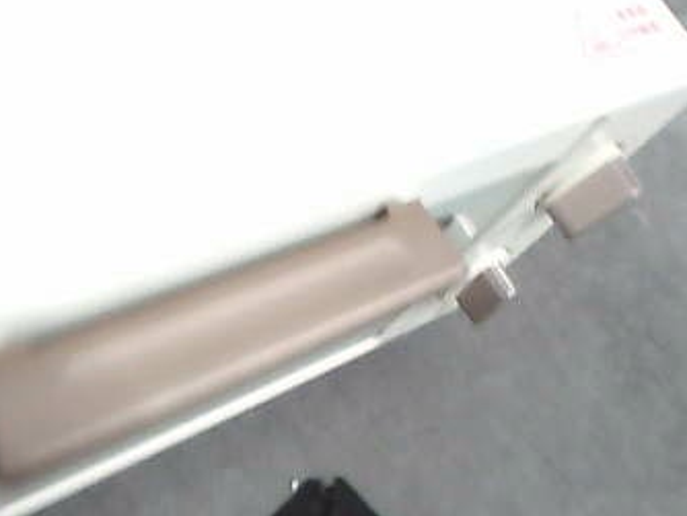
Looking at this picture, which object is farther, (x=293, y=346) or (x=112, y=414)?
(x=293, y=346)

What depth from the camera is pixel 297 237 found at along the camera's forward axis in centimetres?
24.3

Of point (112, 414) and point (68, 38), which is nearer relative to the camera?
point (112, 414)

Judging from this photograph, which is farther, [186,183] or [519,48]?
[519,48]

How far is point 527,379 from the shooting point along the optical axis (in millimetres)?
509

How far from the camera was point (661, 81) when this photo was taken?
32.5 centimetres

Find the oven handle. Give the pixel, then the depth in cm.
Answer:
(202, 336), 21.8 cm

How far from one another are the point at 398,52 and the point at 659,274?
378mm

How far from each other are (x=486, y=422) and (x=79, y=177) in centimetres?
31.8

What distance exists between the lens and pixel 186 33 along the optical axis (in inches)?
9.69

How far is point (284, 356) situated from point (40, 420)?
2.40 inches

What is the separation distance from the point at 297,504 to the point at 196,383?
96 millimetres

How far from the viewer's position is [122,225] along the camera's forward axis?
0.210 meters

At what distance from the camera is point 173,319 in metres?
0.217

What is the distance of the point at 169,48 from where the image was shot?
0.792 ft

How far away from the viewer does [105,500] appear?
0.376m

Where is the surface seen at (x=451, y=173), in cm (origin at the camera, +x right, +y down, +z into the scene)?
(3.1, -2.4, 27.3)

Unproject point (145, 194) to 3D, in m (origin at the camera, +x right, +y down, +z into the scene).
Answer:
(-0.046, -0.015, 0.217)
